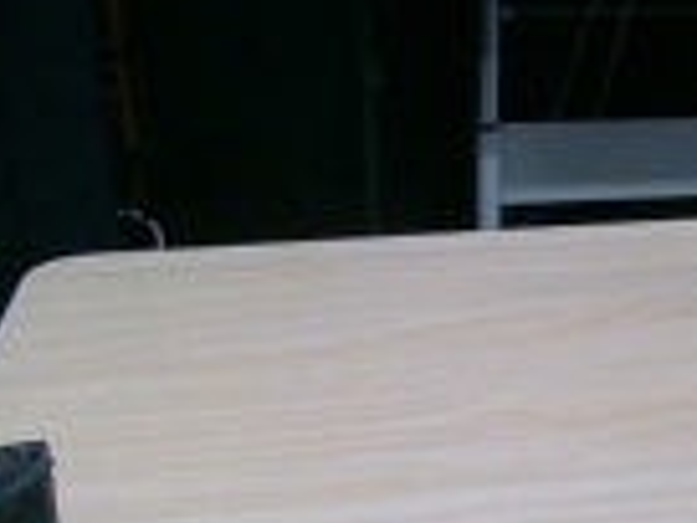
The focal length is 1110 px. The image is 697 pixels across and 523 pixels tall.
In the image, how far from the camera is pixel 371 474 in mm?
297

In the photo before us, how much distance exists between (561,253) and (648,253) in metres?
0.037

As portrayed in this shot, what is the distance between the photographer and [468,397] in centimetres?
34.0

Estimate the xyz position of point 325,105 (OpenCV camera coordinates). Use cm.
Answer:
(-2.7, -23.8, 179.4)

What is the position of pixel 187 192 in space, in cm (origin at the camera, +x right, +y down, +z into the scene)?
(-24.4, -10.3, 182.4)

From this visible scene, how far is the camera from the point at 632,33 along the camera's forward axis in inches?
74.89

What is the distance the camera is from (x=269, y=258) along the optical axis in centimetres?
47.3

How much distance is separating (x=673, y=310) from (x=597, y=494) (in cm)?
14.0

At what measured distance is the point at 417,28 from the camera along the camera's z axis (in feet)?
6.145

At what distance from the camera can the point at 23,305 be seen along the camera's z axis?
1.446 ft

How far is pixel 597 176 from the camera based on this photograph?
1.766 metres

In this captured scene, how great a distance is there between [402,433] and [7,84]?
1.092 meters

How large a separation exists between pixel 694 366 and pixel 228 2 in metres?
1.482

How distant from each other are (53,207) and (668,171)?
0.940 m

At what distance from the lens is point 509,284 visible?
434mm

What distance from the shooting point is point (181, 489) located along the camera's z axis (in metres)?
0.296

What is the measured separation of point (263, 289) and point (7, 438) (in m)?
0.132

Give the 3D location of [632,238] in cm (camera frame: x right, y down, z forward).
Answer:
(12.5, -1.0, 48.0)
